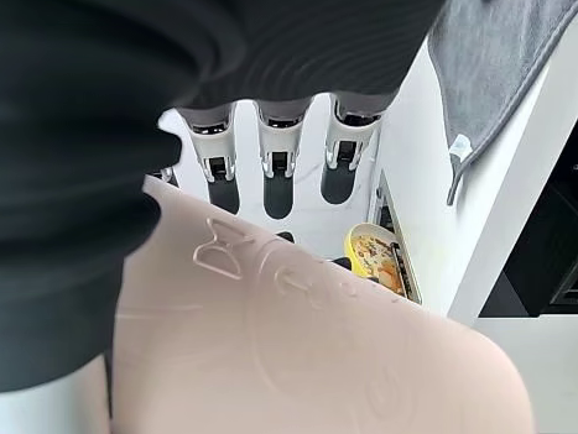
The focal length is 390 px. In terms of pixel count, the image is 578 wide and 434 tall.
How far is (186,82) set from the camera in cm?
6.2

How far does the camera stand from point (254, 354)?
94 millimetres

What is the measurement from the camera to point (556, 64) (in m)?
0.26

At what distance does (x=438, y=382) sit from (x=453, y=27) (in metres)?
0.33

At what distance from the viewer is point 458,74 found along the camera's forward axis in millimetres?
359

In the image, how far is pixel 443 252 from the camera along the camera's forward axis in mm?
438

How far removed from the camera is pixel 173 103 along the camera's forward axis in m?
0.06

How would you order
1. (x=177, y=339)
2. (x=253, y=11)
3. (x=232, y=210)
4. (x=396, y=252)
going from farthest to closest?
(x=396, y=252) → (x=232, y=210) → (x=177, y=339) → (x=253, y=11)

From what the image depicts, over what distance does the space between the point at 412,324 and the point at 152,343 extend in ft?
0.26

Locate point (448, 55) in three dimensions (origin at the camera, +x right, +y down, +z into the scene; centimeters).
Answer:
(13.9, -14.1, 37.0)

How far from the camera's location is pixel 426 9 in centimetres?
7.5

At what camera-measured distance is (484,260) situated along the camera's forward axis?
0.38m

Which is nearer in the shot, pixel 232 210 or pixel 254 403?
pixel 254 403

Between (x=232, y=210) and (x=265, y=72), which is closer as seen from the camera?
(x=265, y=72)

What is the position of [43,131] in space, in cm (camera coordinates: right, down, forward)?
(-2.9, -1.0, 4.6)

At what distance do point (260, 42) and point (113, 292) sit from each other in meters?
0.05

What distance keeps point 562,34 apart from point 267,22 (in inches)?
10.28
